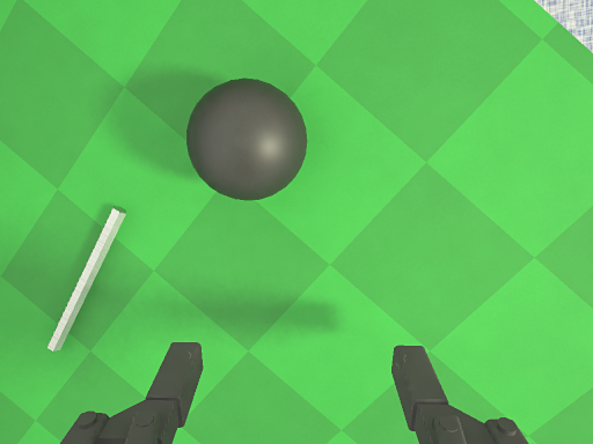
the spot at x=44, y=80 to the ball @ x=247, y=139 straight line: 4.1 inches
range to the ball @ x=247, y=139: 4.5 inches
the spot at x=44, y=80 distance to camera: 6.3 inches
depth to the spot at x=533, y=419: 6.3 inches
